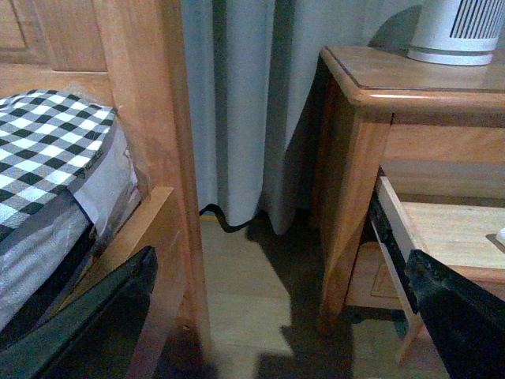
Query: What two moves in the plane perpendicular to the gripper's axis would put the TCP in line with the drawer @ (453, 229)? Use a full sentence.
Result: The alignment correction needed for the drawer @ (453, 229) in gripper coordinates is 0.240 meters right and 0.162 meters down.
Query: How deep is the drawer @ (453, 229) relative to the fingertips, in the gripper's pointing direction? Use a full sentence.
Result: Along the gripper's pointing direction, the drawer @ (453, 229) lies ahead of the fingertips by 0.235 meters.
